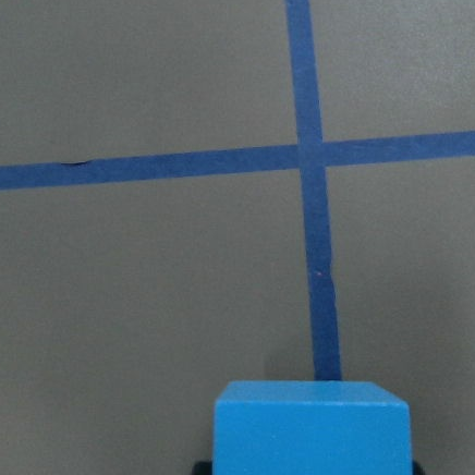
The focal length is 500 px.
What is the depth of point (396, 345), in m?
0.18
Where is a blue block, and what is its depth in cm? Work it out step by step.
Location: (323, 426)
Endpoints: (215, 428), (409, 428)
Span in pixels = 409 - 215 = 194 px
Real span ~ 4.9 cm
Distance = focal length * real span / span in pixels = 500 * 4.9 / 194 = 12.6 cm
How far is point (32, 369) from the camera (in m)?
0.19
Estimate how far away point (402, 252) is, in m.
0.19
